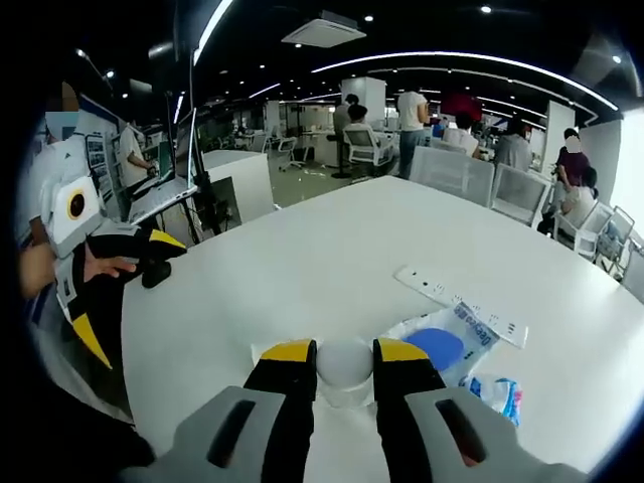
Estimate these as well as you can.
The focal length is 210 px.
Query: The surface at (380, 89) farther than the surface at (251, 251) by? In metres, please. Digits only.
Result: 3.86
Query: The surface at (377, 89) farther than the surface at (180, 209) by? In metres, please. Digits only.
Result: 2.92
Query: The surface at (255, 139) farther than the surface at (190, 217) by? In metres, please. Digits only.
Result: 1.12
Query: Estimate depth: the surface at (432, 245). In metres, please. Digits only.
Result: 0.51
Query: What's the 3D distance the surface at (377, 89) to the surface at (190, 217)? In metres, please. Digits only.
Result: 5.29
